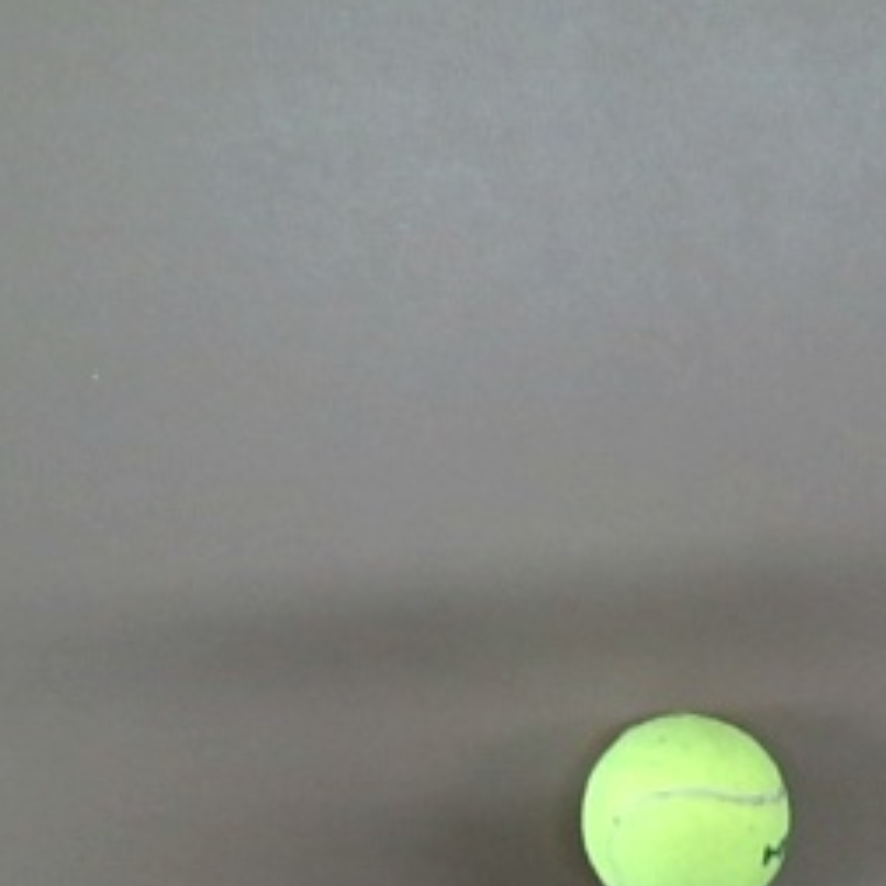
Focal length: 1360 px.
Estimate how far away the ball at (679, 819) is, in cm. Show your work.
True span ≈ 6.3 cm
Edges: (583, 819), (789, 819)
Span in pixels = 789 - 583 = 206 px
Distance = focal length × true span / span in pixels = 1360 × 6.3 / 206 = 41.6 cm
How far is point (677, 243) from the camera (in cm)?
42.5
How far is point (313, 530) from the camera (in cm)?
44.3
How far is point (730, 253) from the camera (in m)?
0.43
